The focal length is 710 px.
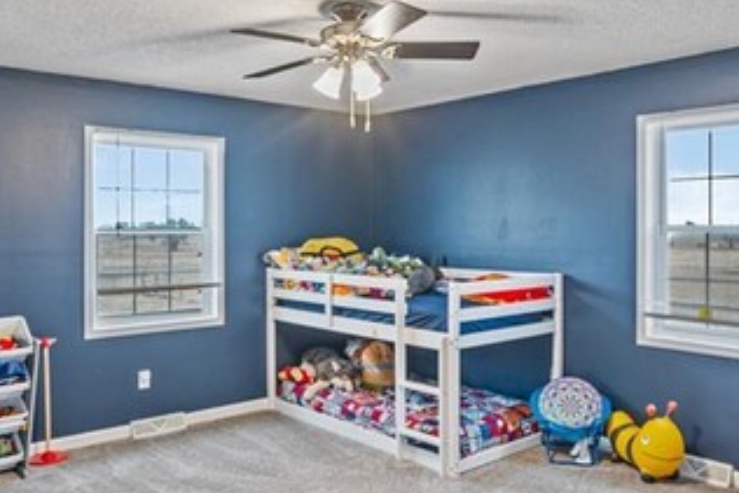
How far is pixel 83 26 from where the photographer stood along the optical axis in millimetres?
3249

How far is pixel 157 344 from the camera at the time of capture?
4698mm

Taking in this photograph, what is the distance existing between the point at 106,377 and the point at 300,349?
1.43 metres

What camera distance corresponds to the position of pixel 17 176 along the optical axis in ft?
13.7

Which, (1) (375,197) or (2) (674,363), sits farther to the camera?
(1) (375,197)

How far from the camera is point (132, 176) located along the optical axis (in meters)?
4.64

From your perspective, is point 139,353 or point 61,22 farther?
point 139,353

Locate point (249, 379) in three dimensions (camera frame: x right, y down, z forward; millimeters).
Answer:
(-861, 953, 5118)

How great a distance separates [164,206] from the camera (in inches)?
189

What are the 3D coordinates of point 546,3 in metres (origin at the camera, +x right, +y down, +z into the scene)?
(0.73, -1.00, 2.86)

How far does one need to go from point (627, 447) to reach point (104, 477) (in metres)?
2.85

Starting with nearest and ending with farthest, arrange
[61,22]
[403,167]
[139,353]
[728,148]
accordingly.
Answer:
[61,22], [728,148], [139,353], [403,167]

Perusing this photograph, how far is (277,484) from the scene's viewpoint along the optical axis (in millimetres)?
3721

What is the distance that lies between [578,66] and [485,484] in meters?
2.40

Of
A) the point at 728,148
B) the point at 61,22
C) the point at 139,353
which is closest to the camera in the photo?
the point at 61,22

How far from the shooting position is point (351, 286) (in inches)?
178

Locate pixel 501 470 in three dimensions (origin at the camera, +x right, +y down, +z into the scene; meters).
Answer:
(0.73, 1.24, 3.91)

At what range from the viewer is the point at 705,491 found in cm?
358

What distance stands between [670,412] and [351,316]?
1.96 metres

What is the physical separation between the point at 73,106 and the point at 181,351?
172cm

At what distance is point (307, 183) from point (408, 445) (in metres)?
2.21

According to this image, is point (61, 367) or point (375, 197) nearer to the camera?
point (61, 367)

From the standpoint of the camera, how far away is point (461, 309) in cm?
402
